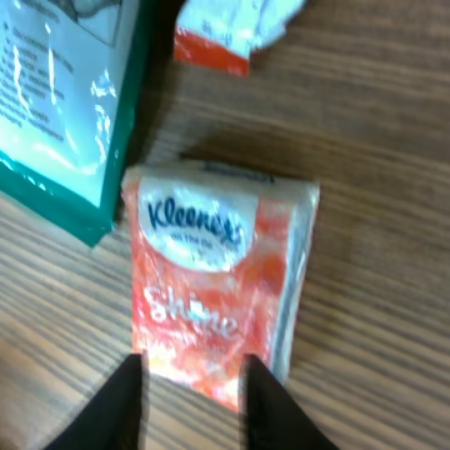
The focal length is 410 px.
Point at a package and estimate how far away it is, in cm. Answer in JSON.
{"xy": [220, 218], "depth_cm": 10.8}
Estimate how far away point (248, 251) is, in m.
0.109
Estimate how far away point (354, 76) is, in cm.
10.5
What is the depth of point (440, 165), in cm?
10.3
